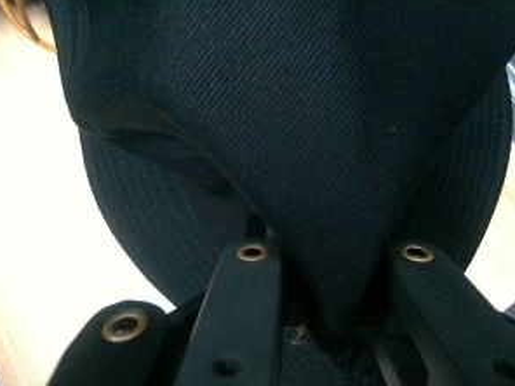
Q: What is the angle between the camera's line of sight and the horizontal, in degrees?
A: 76°
